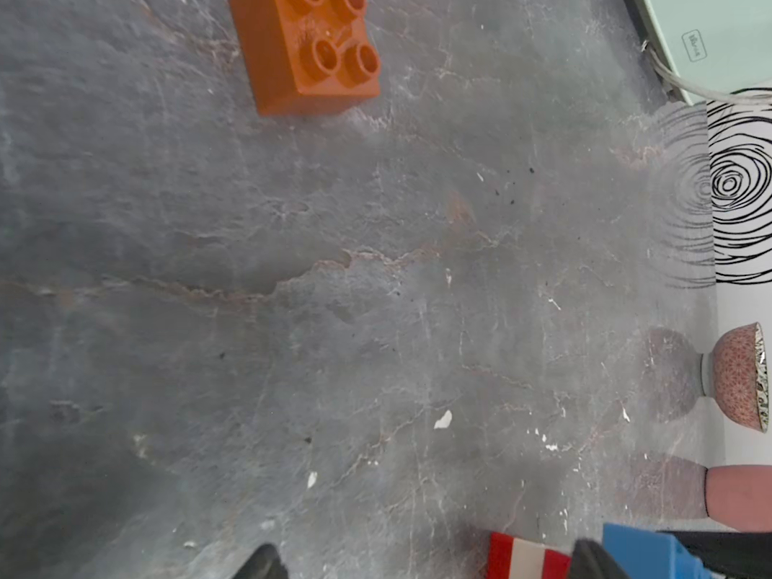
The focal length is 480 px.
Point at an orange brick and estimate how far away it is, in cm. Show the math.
Position in the image: (298, 9)
Endpoints: (241, 49), (364, 22)
Apparent span = √((364 - 241)² + (49 - 22)²) = 126 px
True span ≈ 3.6 cm
Distance from the camera = focal length · true span / apparent span = 480 · 3.6 / 126 = 13.7 cm
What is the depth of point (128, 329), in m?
0.11
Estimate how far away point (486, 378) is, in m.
0.22
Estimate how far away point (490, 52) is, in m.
0.24
